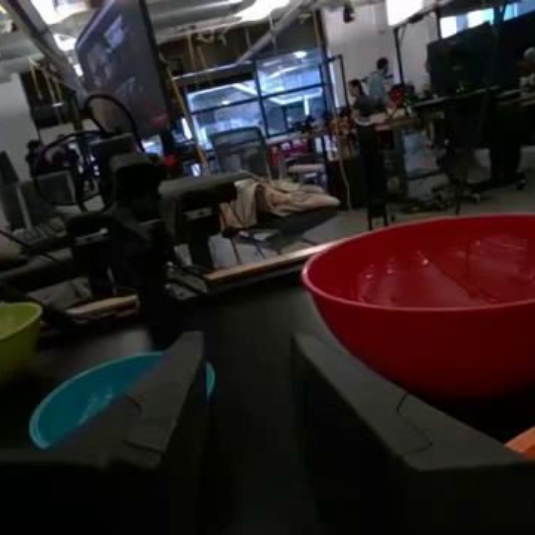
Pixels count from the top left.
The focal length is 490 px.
(1) in the cam frame, jaws up or down toward the blue bowl located at x=86, y=393
Tell me briefly.
Solution: Camera frame says down.
(2) If the end effector travels 20 cm straight along where it's pointed, does it stop short of the blue bowl located at x=86, y=393? Yes or no?
Solution: yes
(3) After a 10 cm push forward along its pointing axis, is the end effector still shy of the red bowl located at x=459, y=329? Yes or no?
Solution: yes
(4) gripper to the red bowl located at x=459, y=329: go left or go right? Tell me briefly.
Solution: Easy: right.
